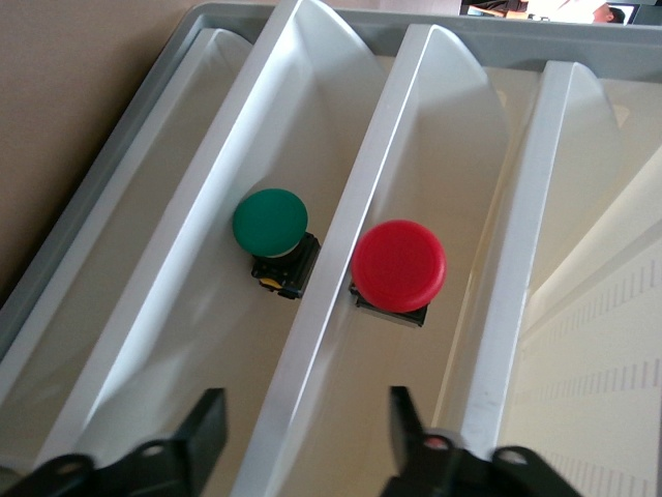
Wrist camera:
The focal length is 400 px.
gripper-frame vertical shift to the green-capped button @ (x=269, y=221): up 7 centimetres
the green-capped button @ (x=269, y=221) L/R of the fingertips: left
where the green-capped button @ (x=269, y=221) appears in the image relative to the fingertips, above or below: above
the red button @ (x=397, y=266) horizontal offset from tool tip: right 4 centimetres
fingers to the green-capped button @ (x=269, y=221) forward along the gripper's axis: 4 centimetres
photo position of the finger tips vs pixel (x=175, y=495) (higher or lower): higher
